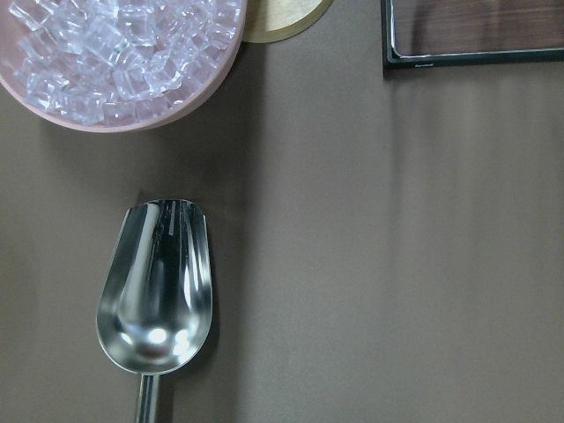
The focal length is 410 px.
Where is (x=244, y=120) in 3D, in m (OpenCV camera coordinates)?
(-0.035, -0.082, 0.373)

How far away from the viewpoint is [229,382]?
14.71 inches

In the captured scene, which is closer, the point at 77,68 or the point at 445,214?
the point at 77,68

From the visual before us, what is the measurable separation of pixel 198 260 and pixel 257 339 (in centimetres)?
9.2

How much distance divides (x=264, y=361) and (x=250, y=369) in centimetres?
1.5

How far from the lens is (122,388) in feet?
1.240

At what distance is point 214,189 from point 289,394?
0.199 m

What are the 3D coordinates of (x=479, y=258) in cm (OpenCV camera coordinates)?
(17.5, 4.3, 36.2)

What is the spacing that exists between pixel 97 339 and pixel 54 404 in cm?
7.5

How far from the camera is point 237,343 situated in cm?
37.4

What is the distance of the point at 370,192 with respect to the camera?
367 mm

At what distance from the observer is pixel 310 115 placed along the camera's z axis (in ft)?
1.213

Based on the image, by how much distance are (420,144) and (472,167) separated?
0.164ft

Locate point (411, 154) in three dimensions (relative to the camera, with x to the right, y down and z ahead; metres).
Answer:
(0.115, -0.050, 0.365)

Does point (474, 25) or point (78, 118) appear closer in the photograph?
point (78, 118)

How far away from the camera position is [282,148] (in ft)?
1.217

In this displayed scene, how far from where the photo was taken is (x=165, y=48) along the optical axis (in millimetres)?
308

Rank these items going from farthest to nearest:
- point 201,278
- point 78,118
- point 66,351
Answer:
point 66,351
point 201,278
point 78,118

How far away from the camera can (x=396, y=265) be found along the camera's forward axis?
0.366 meters

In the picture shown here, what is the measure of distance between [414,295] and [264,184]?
168 mm

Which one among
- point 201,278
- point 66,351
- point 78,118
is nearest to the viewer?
point 78,118

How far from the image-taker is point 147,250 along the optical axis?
350mm

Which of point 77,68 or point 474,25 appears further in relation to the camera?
point 474,25
